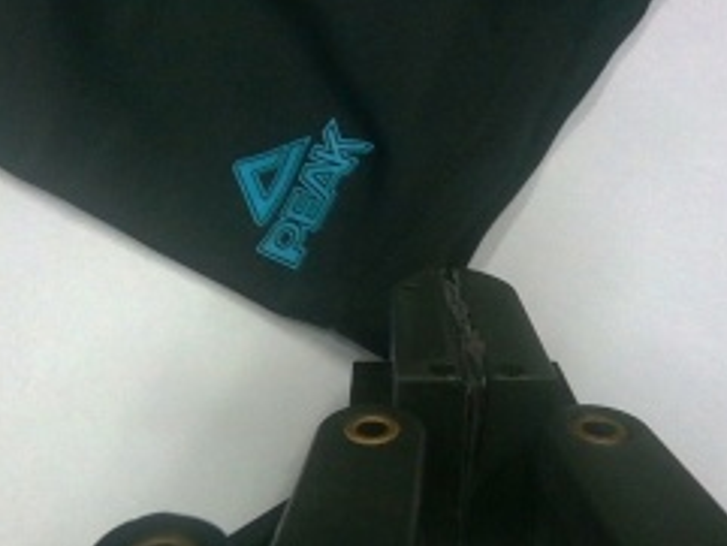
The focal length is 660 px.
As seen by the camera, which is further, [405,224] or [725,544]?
[405,224]

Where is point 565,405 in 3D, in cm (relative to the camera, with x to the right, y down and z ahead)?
(2.4, 1.5, 7.5)

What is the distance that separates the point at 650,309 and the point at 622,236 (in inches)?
0.69

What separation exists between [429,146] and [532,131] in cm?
2.6

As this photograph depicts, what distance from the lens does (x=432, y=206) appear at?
0.409 feet

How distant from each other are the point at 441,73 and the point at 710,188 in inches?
2.56

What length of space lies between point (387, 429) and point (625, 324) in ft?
0.257

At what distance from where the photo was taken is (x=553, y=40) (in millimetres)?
151

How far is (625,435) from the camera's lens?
6.8 cm

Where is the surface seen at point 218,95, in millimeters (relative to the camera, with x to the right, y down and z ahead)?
(-32, -39, 148)

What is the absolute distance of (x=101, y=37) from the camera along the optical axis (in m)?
0.168

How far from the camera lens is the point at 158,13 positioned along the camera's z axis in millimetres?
159

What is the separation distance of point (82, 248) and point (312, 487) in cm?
11.8

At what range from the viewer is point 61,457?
13.4 centimetres

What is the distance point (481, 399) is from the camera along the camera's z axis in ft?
0.249

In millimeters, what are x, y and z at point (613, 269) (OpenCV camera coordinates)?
(53, -1, 137)

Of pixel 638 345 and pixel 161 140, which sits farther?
pixel 161 140

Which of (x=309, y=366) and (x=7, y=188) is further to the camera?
(x=7, y=188)

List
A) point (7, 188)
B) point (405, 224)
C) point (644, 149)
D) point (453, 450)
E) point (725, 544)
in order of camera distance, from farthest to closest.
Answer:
point (7, 188) > point (644, 149) > point (405, 224) > point (453, 450) > point (725, 544)

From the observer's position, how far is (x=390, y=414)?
72mm

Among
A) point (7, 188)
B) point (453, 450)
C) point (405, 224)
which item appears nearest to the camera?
point (453, 450)

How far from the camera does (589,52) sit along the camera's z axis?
0.526 ft
